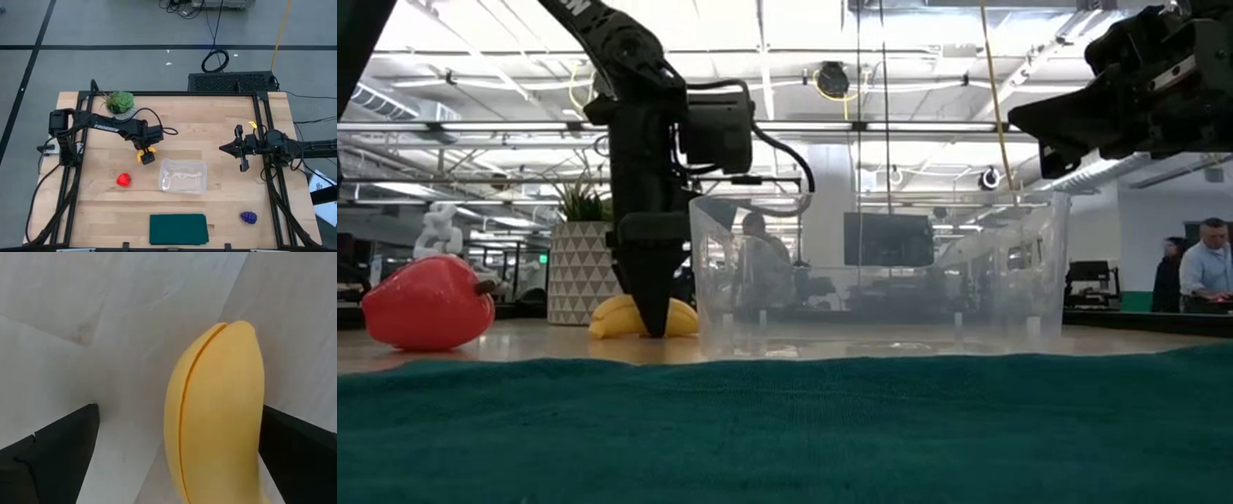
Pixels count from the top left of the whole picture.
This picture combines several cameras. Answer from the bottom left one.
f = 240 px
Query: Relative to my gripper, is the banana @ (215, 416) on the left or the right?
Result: right
